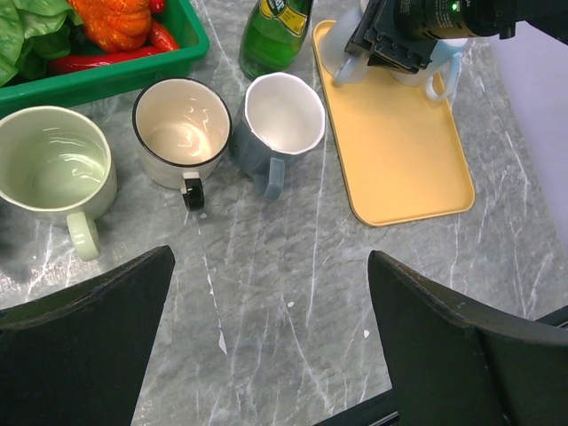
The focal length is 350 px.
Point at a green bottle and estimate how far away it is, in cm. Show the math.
Position in the image: (275, 35)
Opposite edges: (243, 33), (302, 43)
Span in the image = √((302 - 243)² + (43 - 33)²) = 60 px
Real span ≈ 6.8 cm
Distance = focal length · real span / span in the image = 350 · 6.8 / 60 = 39.7 cm
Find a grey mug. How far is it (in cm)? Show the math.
Position in the image: (282, 120)
Opposite edges: (241, 170), (306, 84)
Span in the image = √((306 - 241)² + (170 - 84)²) = 108 px
Real span ≈ 11.4 cm
Distance = focal length · real span / span in the image = 350 · 11.4 / 108 = 36.9 cm
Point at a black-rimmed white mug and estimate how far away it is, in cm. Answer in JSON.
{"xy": [182, 133], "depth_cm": 39.5}
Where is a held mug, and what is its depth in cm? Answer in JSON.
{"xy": [344, 67], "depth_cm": 44.9}
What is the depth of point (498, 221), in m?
0.553
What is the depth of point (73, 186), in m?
0.348
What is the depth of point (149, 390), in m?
0.335
